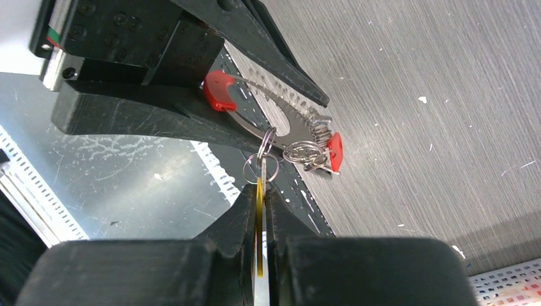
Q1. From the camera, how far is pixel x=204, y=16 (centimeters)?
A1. 11.5 centimeters

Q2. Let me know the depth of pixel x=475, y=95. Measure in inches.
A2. 13.1 inches

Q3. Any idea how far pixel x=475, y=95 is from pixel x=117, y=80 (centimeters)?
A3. 38.4 centimeters

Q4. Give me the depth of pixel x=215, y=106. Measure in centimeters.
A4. 16.4 centimeters

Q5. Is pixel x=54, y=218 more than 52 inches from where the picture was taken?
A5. no

